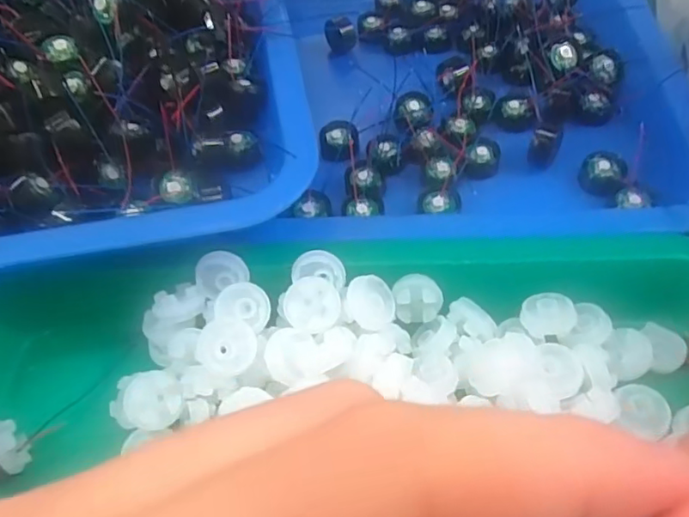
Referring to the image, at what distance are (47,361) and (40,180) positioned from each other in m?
0.08

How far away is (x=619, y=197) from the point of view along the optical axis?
27.9 cm

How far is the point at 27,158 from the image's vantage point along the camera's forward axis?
0.797 ft

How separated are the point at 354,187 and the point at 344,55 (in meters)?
0.13

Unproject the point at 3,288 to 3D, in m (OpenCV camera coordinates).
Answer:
(-0.144, 0.013, 0.247)

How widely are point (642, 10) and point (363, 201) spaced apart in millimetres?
199

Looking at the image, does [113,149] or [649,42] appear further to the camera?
[649,42]

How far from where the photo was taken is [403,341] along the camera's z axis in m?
0.23

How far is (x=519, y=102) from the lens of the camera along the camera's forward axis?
318 mm

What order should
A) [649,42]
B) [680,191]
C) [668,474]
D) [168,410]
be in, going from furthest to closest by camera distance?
[649,42], [680,191], [168,410], [668,474]

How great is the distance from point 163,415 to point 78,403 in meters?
0.05

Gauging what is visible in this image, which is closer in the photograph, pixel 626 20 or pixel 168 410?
pixel 168 410

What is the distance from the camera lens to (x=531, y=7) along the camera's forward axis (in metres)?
0.33

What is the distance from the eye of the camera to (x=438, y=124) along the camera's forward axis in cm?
32.0

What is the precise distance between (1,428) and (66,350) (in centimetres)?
4.4

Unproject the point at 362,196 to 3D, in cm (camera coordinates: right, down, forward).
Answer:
(0.9, -3.1, 28.9)

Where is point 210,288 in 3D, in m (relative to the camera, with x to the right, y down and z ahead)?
(-0.054, 0.012, 0.235)

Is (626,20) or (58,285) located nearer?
(58,285)

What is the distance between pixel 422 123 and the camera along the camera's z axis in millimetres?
321

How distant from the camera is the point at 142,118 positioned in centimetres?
25.9

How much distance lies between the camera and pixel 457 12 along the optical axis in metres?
0.37

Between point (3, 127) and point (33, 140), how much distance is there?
1.3cm

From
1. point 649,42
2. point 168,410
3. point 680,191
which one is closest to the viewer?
point 168,410
